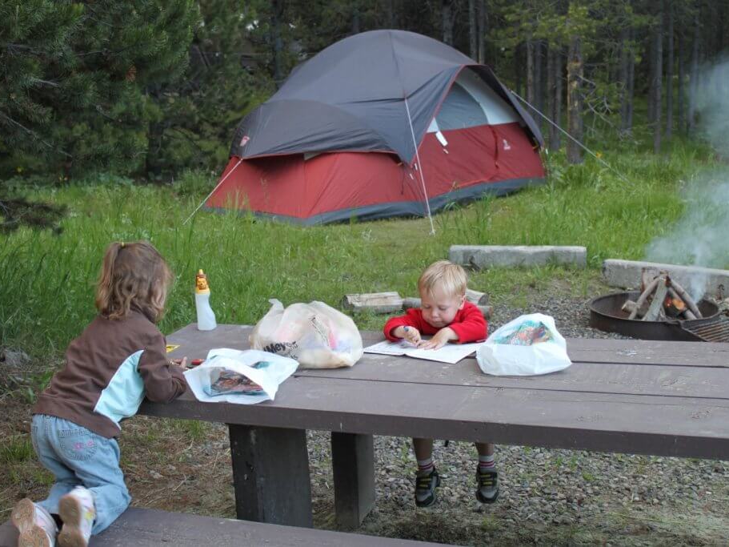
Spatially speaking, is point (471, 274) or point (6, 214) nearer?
point (6, 214)

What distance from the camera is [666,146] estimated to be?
1945 cm

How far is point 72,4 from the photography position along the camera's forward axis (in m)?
3.46

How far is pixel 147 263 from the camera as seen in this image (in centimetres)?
263

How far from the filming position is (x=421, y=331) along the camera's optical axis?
311cm

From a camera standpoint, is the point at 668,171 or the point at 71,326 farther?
the point at 668,171

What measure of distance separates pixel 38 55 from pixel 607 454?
3.08 m

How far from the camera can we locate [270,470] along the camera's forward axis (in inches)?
105

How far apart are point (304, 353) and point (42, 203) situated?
6.50 ft

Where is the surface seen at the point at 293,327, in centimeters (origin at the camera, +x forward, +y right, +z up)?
(279, -24, -18)

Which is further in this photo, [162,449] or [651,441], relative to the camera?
[162,449]

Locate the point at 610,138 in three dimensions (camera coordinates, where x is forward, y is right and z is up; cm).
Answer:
(1782, 521, 285)

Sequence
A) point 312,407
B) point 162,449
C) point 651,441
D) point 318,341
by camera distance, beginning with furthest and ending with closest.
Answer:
point 162,449, point 318,341, point 312,407, point 651,441

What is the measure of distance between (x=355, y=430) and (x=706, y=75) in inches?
973

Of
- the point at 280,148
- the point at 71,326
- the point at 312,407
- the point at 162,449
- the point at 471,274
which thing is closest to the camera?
the point at 312,407

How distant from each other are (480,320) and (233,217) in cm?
566

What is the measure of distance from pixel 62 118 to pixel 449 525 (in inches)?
107

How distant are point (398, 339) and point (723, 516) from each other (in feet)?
4.70

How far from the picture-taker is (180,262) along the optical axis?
590cm

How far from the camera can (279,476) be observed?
106 inches

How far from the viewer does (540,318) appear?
2.63m

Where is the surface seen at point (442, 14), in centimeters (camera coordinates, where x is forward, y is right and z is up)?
(1821, 170, 560)

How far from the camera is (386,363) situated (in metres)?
2.72
